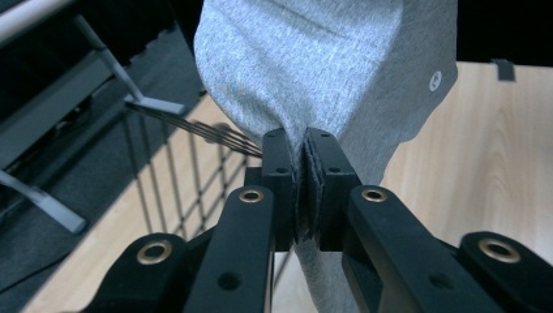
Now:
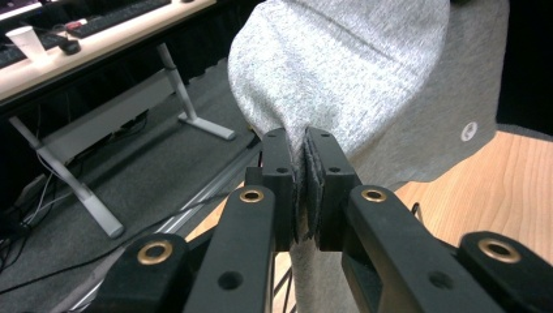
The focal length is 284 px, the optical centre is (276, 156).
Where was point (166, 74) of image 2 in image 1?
[98, 56]
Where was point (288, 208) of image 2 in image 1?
on the gripper
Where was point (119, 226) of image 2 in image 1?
[81, 221]
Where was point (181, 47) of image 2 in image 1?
[112, 24]
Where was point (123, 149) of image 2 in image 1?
[72, 143]
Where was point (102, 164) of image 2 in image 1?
[52, 163]
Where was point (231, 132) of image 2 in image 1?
[181, 106]
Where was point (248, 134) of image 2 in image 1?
[197, 105]
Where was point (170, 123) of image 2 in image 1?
[117, 108]
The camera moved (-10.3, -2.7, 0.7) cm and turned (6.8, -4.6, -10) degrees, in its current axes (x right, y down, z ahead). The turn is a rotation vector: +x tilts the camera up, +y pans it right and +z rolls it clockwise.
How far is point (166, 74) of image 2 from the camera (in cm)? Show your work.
In image 1: (98, 56)
Lens distortion: small
With the camera's turn undone = (98, 56) rotated by (-6.8, 4.6, 10) degrees = (149, 71)
Shift in x = 149 - 166 = -17 px
Pixels from centre = 149 - 276 = -127 px
Depth = (focal length * move right - pixels from centre * move ahead) / shift = (284 * (-10.3) - (-127) * 0.7) / (-17) = (-2925.2 - (-88.9)) / (-17) = -2836.3 / (-17) = 166.8 cm
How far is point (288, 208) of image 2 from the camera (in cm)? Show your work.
In image 1: it moves with the camera, so can't triangulate
Depth by eye ~ 8.8 cm
